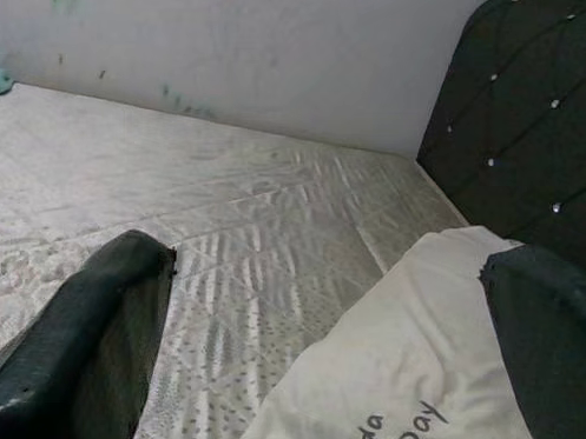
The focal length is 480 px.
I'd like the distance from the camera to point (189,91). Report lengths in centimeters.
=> 145.2 cm
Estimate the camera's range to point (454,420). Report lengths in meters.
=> 0.463 m
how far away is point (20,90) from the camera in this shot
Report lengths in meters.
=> 1.316 m
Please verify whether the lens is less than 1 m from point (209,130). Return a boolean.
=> false
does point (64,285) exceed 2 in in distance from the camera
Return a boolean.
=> true
